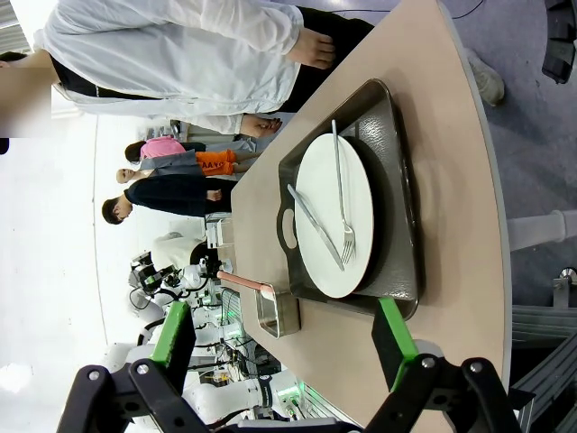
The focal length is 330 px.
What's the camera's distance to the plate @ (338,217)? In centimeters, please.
Approximately 49.9cm.
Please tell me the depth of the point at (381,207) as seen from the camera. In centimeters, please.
Depth: 41.4cm.
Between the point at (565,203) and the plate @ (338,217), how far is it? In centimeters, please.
They're about 84.0cm apart.
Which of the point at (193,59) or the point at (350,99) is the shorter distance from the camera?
The point at (350,99) is closer to the camera.
